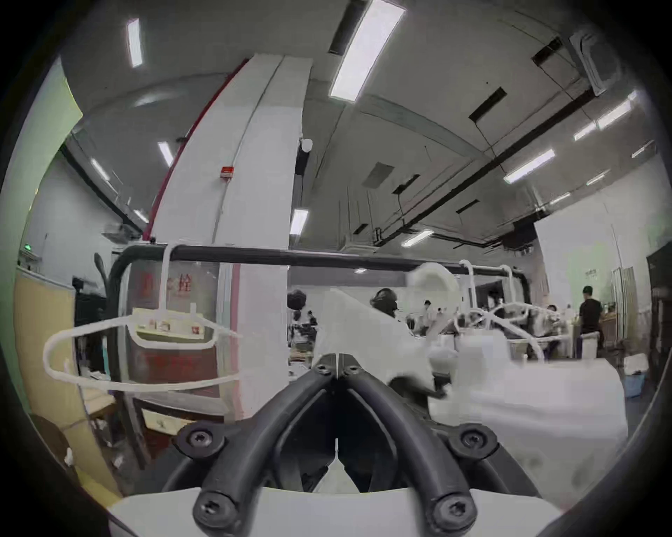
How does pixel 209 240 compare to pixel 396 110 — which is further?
pixel 396 110

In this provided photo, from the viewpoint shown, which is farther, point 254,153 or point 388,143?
point 388,143

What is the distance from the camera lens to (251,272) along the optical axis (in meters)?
1.143

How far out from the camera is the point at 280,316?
1.142 m

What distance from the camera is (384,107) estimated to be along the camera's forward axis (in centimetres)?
259.2

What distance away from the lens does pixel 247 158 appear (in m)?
1.314

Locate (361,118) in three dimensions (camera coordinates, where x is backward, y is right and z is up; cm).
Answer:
(-283.0, 44.2, 265.4)

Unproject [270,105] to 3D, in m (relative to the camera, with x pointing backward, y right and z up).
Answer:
(-1.540, -0.686, 1.711)

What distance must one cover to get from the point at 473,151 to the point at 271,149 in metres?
4.060

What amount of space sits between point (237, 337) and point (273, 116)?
1.951m

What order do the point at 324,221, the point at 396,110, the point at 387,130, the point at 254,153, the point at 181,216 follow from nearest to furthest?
1. the point at 181,216
2. the point at 254,153
3. the point at 396,110
4. the point at 387,130
5. the point at 324,221

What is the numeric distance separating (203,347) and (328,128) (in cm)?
361.2

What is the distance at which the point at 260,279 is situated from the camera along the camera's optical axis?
1.152 metres

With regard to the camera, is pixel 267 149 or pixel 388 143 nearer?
pixel 267 149

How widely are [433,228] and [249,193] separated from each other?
221.74 inches

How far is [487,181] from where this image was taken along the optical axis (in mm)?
3363

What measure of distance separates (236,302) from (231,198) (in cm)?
72.9

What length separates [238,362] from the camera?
987 mm

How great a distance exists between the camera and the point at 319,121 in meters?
2.788

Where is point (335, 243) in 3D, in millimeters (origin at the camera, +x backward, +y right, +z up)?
(-6930, -38, 916)

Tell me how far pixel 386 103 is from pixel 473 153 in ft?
7.048

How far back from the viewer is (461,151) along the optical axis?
3.132 m

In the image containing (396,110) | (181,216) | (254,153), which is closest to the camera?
(181,216)
